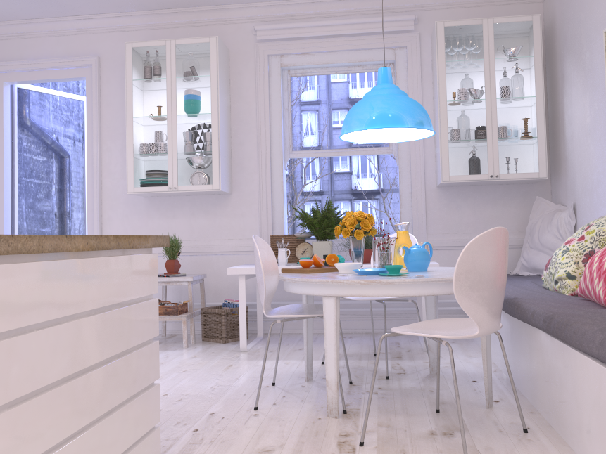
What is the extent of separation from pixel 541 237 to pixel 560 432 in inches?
101

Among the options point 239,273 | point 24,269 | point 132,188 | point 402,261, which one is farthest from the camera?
point 132,188

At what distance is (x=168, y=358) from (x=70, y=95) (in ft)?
11.9

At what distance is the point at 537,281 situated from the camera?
4.32 m

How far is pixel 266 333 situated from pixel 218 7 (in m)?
2.93

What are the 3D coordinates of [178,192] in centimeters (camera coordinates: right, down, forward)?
(-106, -29, 532)

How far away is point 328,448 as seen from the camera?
2449mm

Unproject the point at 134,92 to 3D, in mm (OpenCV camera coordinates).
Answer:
(-1435, -1150, 5292)

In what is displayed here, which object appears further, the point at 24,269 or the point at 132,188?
the point at 132,188

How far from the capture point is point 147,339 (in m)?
2.18

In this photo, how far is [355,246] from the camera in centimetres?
353

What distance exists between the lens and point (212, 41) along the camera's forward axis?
5218mm

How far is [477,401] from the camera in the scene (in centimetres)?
307

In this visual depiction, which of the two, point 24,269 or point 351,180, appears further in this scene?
point 351,180

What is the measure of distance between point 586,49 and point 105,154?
4077 millimetres

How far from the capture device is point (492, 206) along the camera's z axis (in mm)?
5298

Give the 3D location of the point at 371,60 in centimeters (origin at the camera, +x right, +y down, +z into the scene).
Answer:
(60, -147, 548)

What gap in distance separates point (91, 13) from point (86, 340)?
474 centimetres

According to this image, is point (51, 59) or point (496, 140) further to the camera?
point (51, 59)

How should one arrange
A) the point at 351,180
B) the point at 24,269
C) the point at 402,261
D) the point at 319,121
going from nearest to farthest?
the point at 24,269 < the point at 402,261 < the point at 319,121 < the point at 351,180

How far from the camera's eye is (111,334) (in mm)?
1897

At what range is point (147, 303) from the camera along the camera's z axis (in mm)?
2191

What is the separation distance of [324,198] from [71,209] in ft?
11.6
